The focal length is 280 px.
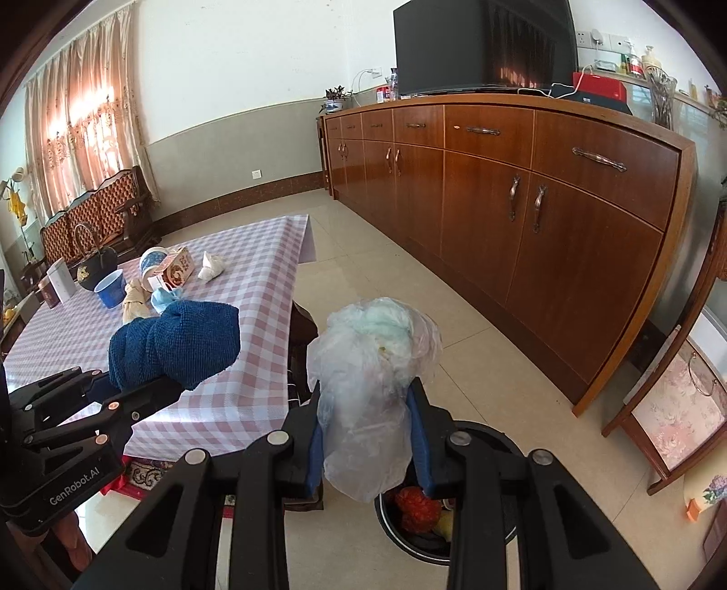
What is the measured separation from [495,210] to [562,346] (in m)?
0.445

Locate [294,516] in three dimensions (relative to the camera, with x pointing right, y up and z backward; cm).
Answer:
(-16.4, -46.0, -49.3)

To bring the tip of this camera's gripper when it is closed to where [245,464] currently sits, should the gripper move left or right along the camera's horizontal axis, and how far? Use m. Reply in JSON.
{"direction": "left", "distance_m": 0.033}

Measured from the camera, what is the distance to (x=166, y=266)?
1.240ft

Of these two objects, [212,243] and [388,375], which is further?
[212,243]

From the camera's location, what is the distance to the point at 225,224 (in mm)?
2135

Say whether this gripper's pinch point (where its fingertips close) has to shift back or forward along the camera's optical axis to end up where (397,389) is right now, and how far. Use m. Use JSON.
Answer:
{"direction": "back", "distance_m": 0.034}

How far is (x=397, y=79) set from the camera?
1.236 meters

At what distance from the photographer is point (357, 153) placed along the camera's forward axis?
5.009 ft

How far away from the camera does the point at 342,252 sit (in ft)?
4.788

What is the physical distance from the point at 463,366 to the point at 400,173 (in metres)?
0.891

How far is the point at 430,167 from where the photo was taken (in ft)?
3.109

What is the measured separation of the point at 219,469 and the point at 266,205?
275.2 cm

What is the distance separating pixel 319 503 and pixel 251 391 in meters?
0.376

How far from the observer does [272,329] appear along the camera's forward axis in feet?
1.096

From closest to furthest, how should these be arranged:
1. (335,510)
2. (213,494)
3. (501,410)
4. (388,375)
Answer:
(213,494), (388,375), (335,510), (501,410)

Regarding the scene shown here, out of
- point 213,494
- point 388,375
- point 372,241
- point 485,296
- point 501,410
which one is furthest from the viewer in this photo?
point 372,241

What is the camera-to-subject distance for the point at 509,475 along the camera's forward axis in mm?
61

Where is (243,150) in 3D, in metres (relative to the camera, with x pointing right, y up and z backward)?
(-1.171, 1.544, -2.142)

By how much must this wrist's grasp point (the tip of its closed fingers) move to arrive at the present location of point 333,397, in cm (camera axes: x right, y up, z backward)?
(-1.3, 0.6, 3.2)

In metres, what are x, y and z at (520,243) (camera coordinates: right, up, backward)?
(0.435, 0.196, -0.689)

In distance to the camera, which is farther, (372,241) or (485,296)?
(372,241)

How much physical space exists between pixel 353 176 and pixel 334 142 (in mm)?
417

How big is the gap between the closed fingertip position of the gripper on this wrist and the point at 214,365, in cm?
8.7

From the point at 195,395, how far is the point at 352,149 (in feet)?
5.724

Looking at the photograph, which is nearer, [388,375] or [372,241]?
[388,375]

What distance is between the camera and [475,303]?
994mm
